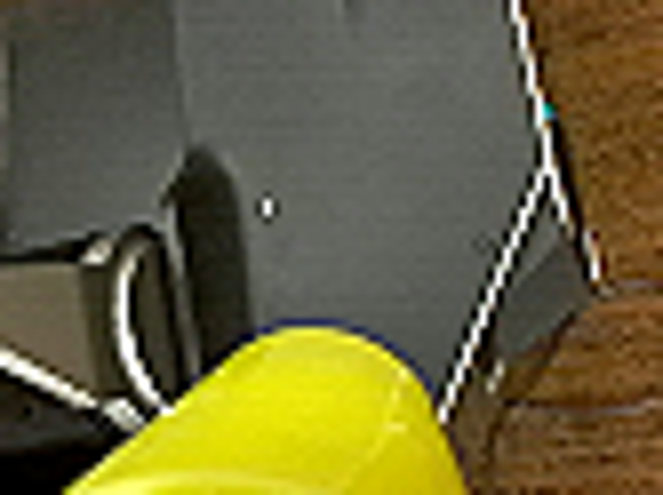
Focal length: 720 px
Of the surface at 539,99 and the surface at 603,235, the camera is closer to the surface at 539,99.
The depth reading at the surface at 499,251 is 41.3 cm.
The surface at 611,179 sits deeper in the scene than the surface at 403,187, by 17.2 cm.
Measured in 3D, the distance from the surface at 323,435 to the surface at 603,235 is 51.9 cm.
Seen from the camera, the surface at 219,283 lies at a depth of 45.9 cm.
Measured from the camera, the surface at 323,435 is 12.5 cm away.
